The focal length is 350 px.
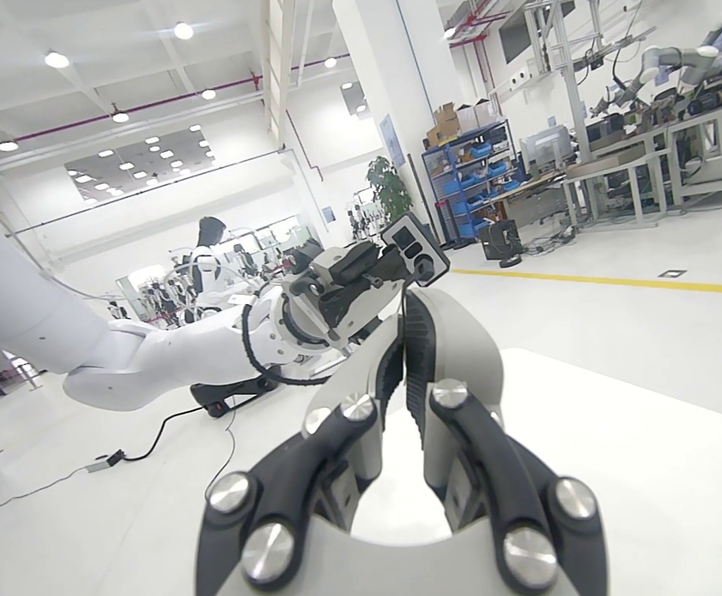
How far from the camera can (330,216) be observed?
6.913 meters

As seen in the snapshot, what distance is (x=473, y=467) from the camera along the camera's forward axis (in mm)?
72

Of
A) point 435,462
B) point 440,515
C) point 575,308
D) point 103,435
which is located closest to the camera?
point 435,462

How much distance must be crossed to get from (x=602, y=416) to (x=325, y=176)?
6947 mm

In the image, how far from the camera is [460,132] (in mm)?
4560

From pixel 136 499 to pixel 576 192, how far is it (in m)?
4.776

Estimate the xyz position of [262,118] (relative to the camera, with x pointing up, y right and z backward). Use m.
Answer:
(3.478, -1.852, -7.138)

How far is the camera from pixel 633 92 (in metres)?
2.827

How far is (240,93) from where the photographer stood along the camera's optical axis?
281.58 inches

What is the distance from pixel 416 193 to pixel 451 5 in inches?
146.48

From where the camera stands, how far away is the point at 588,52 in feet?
11.380

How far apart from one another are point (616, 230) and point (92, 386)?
397.8 centimetres

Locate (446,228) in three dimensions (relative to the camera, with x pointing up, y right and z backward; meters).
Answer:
(1.014, 1.285, -4.997)

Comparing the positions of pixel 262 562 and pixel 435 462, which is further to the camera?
pixel 435 462

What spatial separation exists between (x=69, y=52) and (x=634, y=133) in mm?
7175

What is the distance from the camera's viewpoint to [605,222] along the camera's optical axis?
340.4 centimetres

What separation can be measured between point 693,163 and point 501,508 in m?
4.214

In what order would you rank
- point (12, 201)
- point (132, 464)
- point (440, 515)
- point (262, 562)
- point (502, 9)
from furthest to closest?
1. point (12, 201)
2. point (502, 9)
3. point (132, 464)
4. point (440, 515)
5. point (262, 562)

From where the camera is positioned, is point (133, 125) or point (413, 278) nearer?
point (413, 278)

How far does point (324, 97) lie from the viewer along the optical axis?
6768mm

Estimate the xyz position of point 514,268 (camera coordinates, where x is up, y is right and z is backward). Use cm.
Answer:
(29.7, 157.9, -335.9)

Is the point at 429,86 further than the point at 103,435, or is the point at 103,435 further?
the point at 429,86

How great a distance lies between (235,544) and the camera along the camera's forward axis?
0.065m
